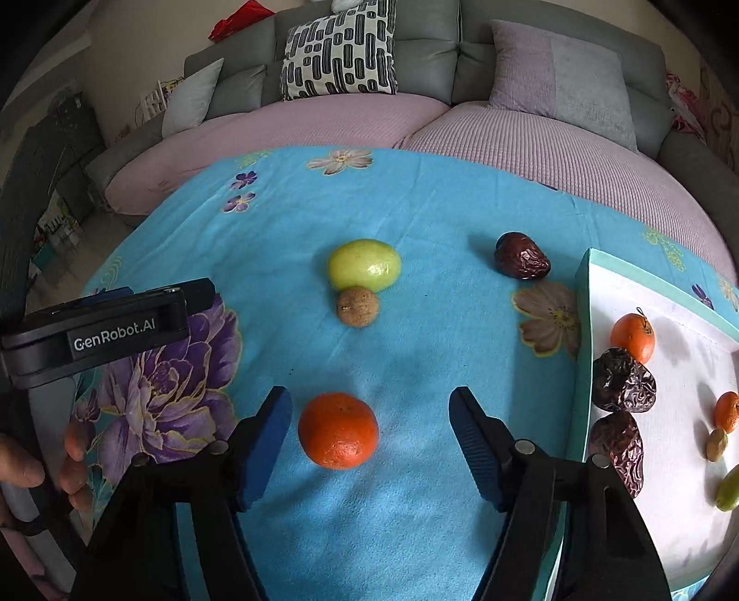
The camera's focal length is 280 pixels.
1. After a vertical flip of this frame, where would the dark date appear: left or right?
right
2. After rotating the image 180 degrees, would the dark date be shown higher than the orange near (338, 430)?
no
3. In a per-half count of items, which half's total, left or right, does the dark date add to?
right
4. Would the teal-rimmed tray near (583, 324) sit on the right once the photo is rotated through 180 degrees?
no
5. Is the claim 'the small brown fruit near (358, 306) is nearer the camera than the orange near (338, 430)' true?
no
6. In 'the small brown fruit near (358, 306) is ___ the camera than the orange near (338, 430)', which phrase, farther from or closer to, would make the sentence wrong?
closer to
